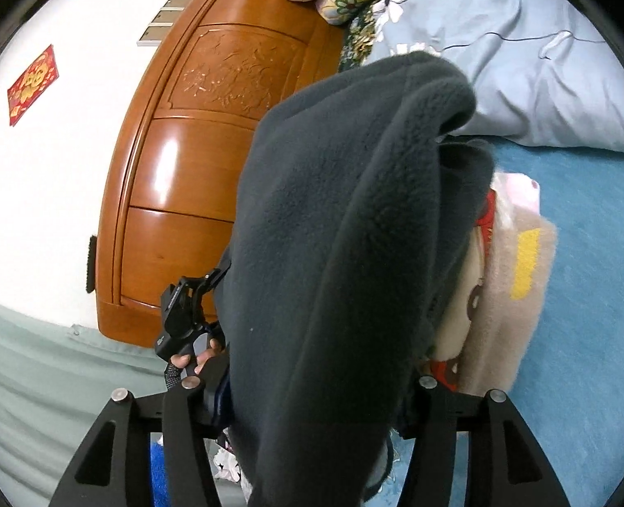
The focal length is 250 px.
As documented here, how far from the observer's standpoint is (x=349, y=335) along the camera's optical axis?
0.055 metres

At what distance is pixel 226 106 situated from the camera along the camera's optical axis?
59.1cm

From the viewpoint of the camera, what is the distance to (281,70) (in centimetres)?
61.6

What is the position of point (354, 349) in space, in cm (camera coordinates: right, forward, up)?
(1.0, 5.4, -2.2)

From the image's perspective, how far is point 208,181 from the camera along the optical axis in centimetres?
62.0

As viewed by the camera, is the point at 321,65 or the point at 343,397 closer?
the point at 343,397

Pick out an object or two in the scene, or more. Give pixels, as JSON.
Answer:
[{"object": "blue sheet", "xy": [575, 315]}, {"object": "folded beige garment", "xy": [509, 275]}]

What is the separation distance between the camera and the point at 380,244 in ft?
0.185

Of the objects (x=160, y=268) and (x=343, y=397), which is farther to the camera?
(x=160, y=268)

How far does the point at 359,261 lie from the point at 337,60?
895 mm

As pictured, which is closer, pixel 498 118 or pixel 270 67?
pixel 498 118

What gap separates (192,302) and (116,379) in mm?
805

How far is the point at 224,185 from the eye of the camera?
2.090 feet

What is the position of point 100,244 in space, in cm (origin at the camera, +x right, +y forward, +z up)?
(-62.3, 55.0, 4.0)

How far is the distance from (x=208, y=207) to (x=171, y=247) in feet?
0.497

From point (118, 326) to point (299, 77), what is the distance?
3.127 ft

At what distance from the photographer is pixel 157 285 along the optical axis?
2.022 ft

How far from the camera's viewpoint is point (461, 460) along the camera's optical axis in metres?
0.167
